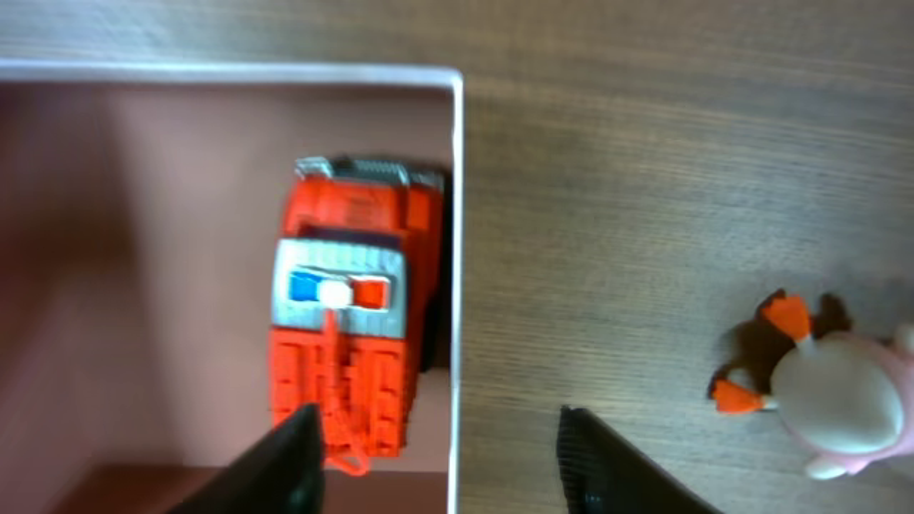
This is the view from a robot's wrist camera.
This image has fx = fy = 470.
Getting the fingertips onto the red toy fire truck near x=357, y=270 requires moving 2.9 cm to the left, 0.9 cm up and 5.3 cm forward.
Aligning the TCP with the duck requires a shift to the right.
The axial distance from the jaws to the duck is 7.7 cm.
